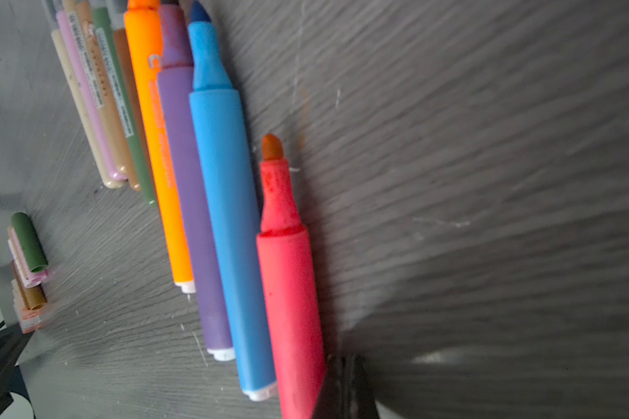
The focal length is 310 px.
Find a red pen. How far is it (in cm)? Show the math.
Pixel: (282, 241)
Opposite edges: (265, 302), (316, 295)
Apparent size = sqrt((316 - 265)**2 + (302 - 295)**2) = 51 px
Real size ~ 1.5 cm
Depth = focal length * real size / apparent size = 310 * 1.5 / 51 = 9.1 cm
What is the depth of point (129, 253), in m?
0.181
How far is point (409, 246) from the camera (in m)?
0.079
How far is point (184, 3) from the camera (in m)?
0.114
